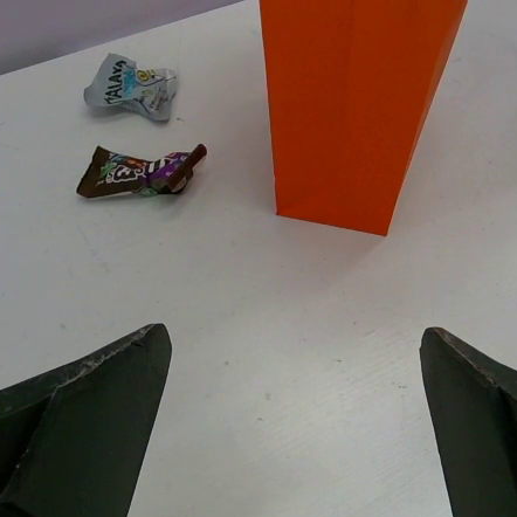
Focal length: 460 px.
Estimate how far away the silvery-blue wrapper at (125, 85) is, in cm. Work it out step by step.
Real span: about 8.9 cm
Edge pixels: (95, 78), (173, 96)
Span in the image = sqrt((173 - 95)^2 + (96 - 78)^2) = 80 px
Distance = focal length * real span / span in the image = 460 * 8.9 / 80 = 51.2 cm
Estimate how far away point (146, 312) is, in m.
0.41
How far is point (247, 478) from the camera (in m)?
0.35
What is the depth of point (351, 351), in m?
0.40
